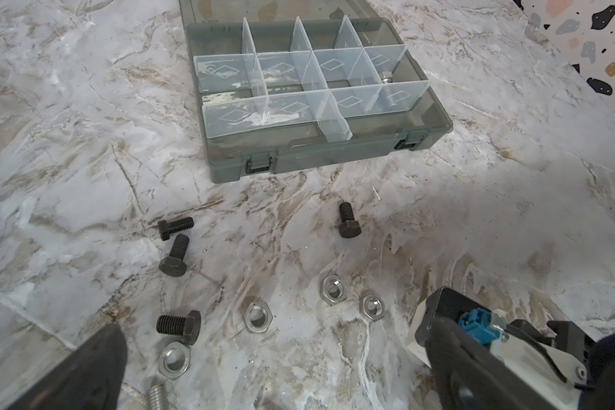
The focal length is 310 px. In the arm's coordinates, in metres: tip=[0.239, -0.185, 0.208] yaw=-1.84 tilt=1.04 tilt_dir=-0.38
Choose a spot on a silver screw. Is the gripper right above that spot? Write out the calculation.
Silver screw: pixel (157, 391)
Going straight down, the gripper lands at: (237, 358)
Offset right in the image ≈ -0.060 m
Offset up in the image ≈ -0.021 m
Image right, in the arm's axes = (cos(yaw), sin(yaw)) = (cos(-1.84), sin(-1.84)) = (-0.266, -0.964)
Image up, in the arm's axes = (-sin(yaw), cos(yaw)) = (0.964, -0.266)
Move = offset right × image right + offset up × image up = -0.060 × (-0.266, -0.964) + (-0.021) × (0.964, -0.266) = (-0.004, 0.063) m
Goal = tip + move = (0.239, -0.185) + (-0.004, 0.063) = (0.235, -0.122) m
Distance to move = √((-0.004)² + 0.063²) = 0.063 m
Lined up (within 0.02 m)? 0.063 ≥ 0.02, so no
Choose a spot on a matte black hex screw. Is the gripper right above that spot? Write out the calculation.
Matte black hex screw: pixel (182, 326)
Going straight down, the gripper lands at: (237, 358)
Offset right in the image ≈ -0.047 m
Offset up in the image ≈ 0.020 m
Image right, in the arm's axes = (cos(yaw), sin(yaw)) = (cos(-1.84), sin(-1.84)) = (-0.266, -0.964)
Image up, in the arm's axes = (-sin(yaw), cos(yaw)) = (0.964, -0.266)
Move = offset right × image right + offset up × image up = -0.047 × (-0.266, -0.964) + 0.020 × (0.964, -0.266) = (0.032, 0.040) m
Goal = tip + move = (0.239, -0.185) + (0.032, 0.040) = (0.271, -0.145) m
Distance to move = √(0.032² + 0.040²) = 0.051 m
Lined up (within 0.02 m)? 0.051 ≥ 0.02, so no
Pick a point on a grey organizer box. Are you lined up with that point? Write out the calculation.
Grey organizer box: pixel (322, 122)
Going straight down, the gripper lands at: (237, 358)
Offset right in the image ≈ 0.089 m
Offset up in the image ≈ 0.235 m
Image right, in the arm's axes = (cos(yaw), sin(yaw)) = (cos(-1.84), sin(-1.84)) = (-0.266, -0.964)
Image up, in the arm's axes = (-sin(yaw), cos(yaw)) = (0.964, -0.266)
Move = offset right × image right + offset up × image up = 0.089 × (-0.266, -0.964) + 0.235 × (0.964, -0.266) = (0.203, -0.148) m
Goal = tip + move = (0.239, -0.185) + (0.203, -0.148) = (0.442, -0.333) m
Distance to move = √(0.203² + (-0.148)²) = 0.251 m
Lined up (within 0.02 m)? 0.251 ≥ 0.02, so no
